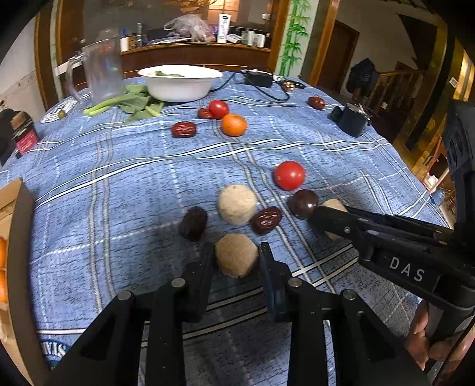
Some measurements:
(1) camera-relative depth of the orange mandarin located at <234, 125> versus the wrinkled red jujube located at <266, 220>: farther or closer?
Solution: farther
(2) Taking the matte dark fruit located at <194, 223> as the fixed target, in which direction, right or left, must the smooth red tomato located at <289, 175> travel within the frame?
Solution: left
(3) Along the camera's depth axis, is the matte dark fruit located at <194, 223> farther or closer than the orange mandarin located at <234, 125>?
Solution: closer
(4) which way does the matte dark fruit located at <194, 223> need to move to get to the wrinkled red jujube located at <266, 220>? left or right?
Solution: right
